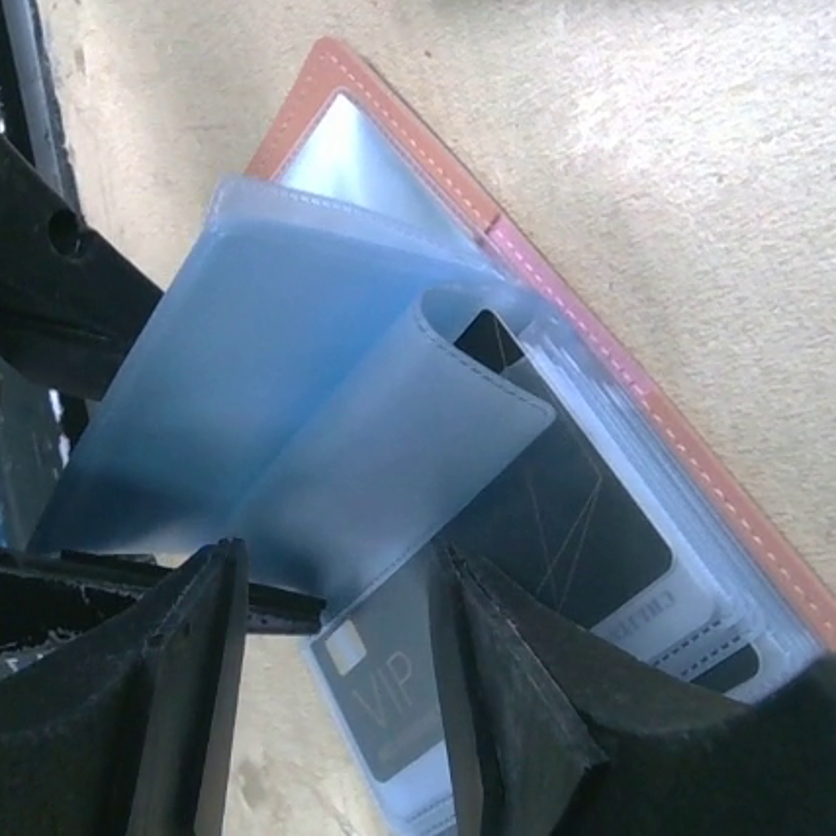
Looking from the camera, where would a wedge on the grey card marked VIP @ (382, 690) stop it from drifting sideways into the black credit card @ (568, 504), left or right? -> right
To make the grey card marked VIP @ (382, 690)'s bounding box enclose the black credit card @ (568, 504) as well, do you extend it on the left or right side? -> right
If rows were numbered upward starting from the bottom edge, which of the black credit card @ (568, 504) or the grey card marked VIP @ (382, 690) would be in a lower-numbered row? -> the grey card marked VIP
To approach the reddish-brown card holder @ (676, 425), should a gripper at the image's centre head left or right in the picture? -> right
If you were aiming the camera, would you swing it right or left to put the reddish-brown card holder @ (676, 425) dead centre? -> right
